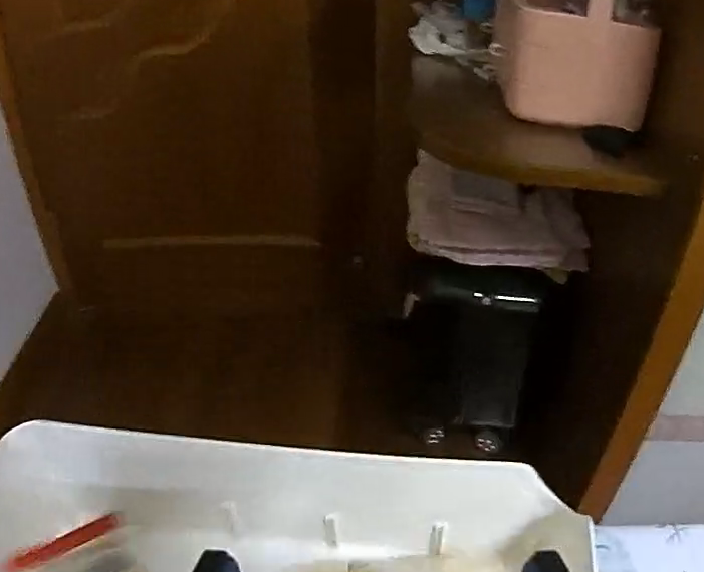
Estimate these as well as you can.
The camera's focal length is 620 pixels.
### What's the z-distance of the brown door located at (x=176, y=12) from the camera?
Approximately 1.124 m.

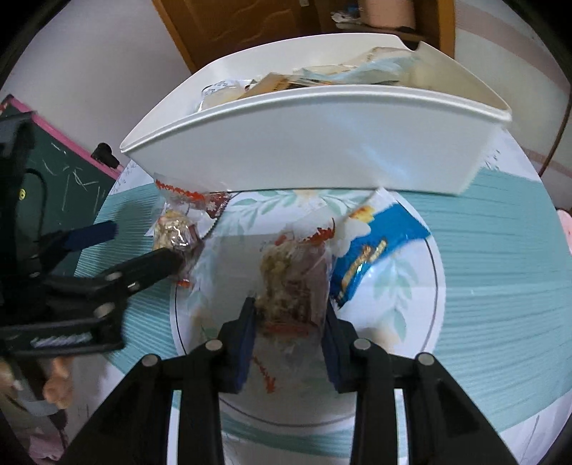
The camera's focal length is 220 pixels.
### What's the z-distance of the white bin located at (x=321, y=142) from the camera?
Approximately 0.122 m.

